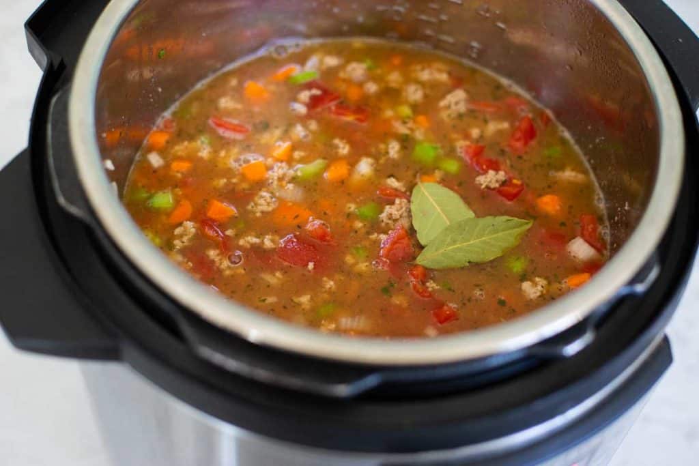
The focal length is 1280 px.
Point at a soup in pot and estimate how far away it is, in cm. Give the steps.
Pixel: (368, 190)
Edges: (134, 166), (606, 222)
Size in pixels = √((606 - 134)² + (222 - 166)²) = 475 px
Physical size ≈ 22.0 cm
Depth = focal length · physical size / size in pixels = 1280 · 22.0 / 475 = 59.3 cm
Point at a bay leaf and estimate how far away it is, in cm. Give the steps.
Pixel: (473, 241)
Edges: (416, 261), (530, 224)
Size in pixels = √((530 - 416)² + (261 - 224)²) = 120 px
Physical size ≈ 5.3 cm
Depth = focal length · physical size / size in pixels = 1280 · 5.3 / 120 = 56.5 cm
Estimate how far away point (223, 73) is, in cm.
64.9
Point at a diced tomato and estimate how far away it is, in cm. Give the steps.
Pixel: (298, 252)
Edges: (279, 245), (321, 260)
Size in pixels = √((321 - 279)² + (260 - 245)²) = 45 px
Physical size ≈ 2.0 cm
Depth = focal length · physical size / size in pixels = 1280 · 2.0 / 45 = 56.9 cm
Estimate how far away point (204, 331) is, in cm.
43.6
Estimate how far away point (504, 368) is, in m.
0.443
